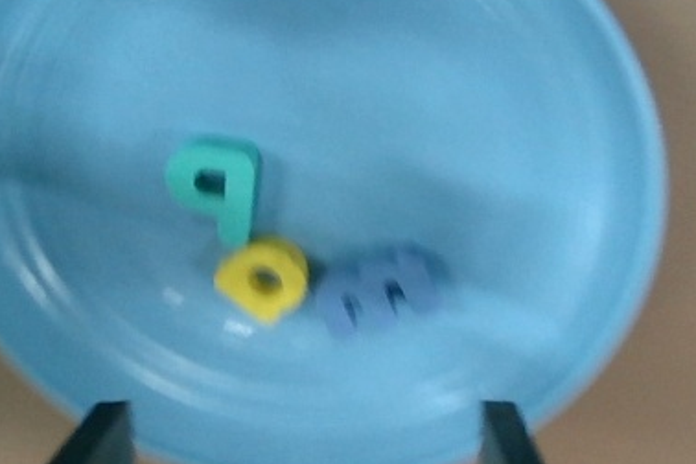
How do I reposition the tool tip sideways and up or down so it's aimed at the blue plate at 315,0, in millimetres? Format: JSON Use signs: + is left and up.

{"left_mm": -1, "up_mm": 101}

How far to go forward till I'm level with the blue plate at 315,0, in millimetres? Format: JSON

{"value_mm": 30}

